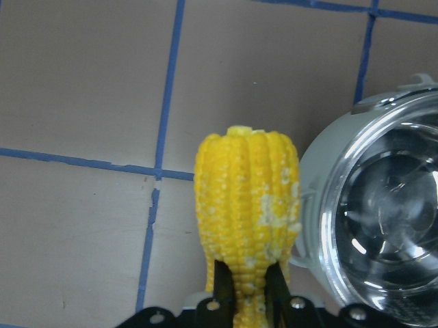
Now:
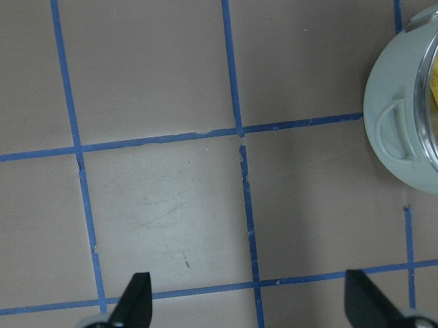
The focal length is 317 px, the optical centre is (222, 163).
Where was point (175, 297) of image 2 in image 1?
out of view
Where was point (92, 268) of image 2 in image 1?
out of view
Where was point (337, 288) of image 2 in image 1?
out of view
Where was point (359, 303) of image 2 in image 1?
on the gripper
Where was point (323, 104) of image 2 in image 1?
hidden
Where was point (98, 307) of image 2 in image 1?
out of view
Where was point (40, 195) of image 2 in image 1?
out of view
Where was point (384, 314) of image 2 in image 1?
on the gripper
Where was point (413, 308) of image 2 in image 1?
out of view
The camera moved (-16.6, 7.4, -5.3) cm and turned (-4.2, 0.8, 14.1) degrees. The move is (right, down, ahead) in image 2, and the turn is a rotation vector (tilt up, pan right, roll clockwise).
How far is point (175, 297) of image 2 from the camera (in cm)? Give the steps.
Same point in image 1: out of view, so can't triangulate
Estimated depth ≈ 49.1 cm
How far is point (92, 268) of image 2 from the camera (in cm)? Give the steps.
Same point in image 1: out of view, so can't triangulate
Estimated depth ≈ 48.5 cm
